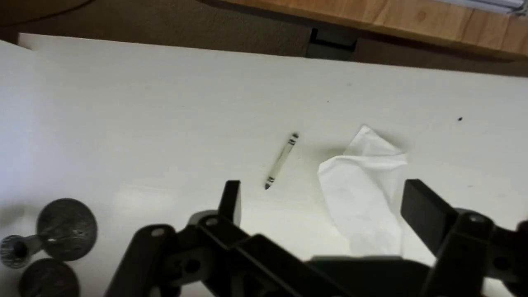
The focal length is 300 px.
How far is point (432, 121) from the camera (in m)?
0.419
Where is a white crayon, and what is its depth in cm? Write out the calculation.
Position in the image: (280, 162)
Endpoints: (264, 188), (296, 132)
Apparent size = √((296 − 264)² + (188 − 132)²) = 64 px
Physical size ≈ 9.3 cm
Distance = focal length × physical size ÷ apparent size = 300 × 9.3 ÷ 64 = 43.6 cm
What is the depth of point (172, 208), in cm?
45.6
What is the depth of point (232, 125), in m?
0.437
